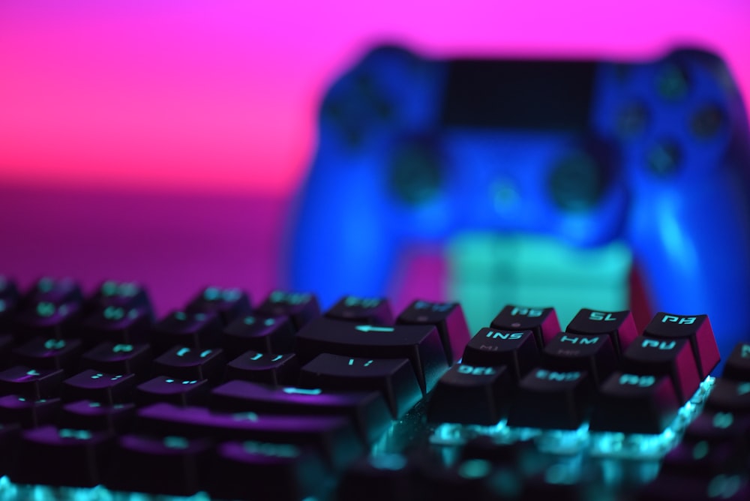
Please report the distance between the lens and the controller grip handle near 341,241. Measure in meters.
0.532 meters.
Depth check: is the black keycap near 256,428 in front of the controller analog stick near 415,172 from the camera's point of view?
Yep.
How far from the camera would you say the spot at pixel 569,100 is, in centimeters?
52.0 centimeters.
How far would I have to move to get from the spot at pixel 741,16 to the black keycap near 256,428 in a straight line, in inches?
16.0 inches.
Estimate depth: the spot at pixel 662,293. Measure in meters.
0.498 meters.
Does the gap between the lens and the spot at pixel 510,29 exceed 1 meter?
Nope.
